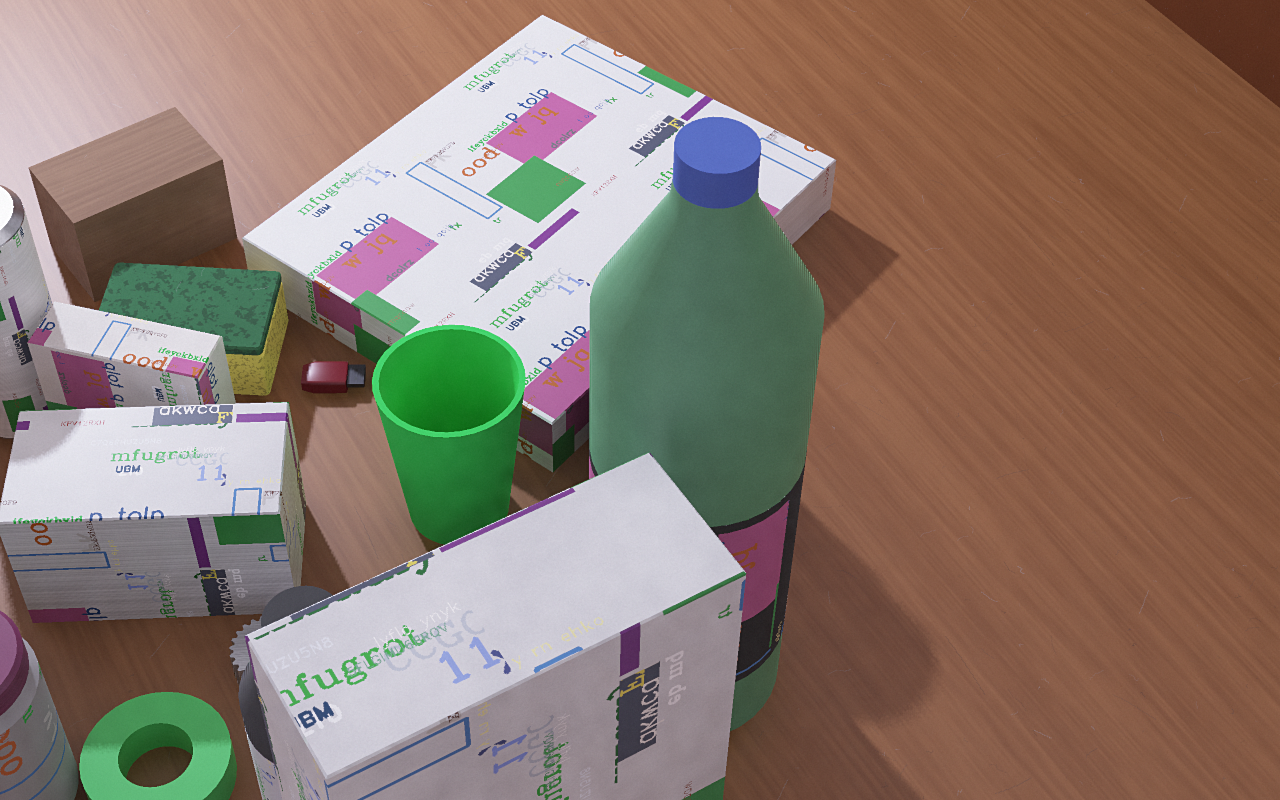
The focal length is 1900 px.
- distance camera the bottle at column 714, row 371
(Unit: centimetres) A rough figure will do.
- About 68 centimetres.
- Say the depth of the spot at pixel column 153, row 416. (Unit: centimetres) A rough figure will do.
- About 88 centimetres.
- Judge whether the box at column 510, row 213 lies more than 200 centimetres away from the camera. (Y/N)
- N.
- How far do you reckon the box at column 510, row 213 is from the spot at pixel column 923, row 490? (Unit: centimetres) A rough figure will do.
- About 27 centimetres.
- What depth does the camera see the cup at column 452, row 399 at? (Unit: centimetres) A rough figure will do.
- About 92 centimetres.
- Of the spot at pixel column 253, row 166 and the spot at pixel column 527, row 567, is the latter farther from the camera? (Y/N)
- N.
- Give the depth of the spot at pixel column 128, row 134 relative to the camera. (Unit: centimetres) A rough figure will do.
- About 104 centimetres.
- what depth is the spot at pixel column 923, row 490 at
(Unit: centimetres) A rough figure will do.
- About 95 centimetres.
